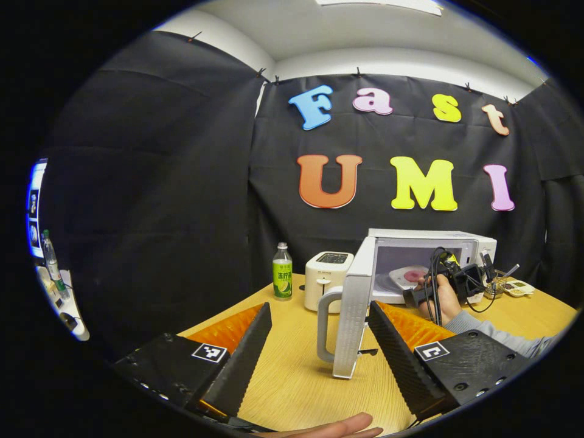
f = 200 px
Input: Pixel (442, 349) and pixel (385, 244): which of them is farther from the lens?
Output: Pixel (385, 244).
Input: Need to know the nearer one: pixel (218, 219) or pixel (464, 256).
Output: Pixel (464, 256).
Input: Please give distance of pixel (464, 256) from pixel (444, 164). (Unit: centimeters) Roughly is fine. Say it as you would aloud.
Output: Sixty-one centimetres.
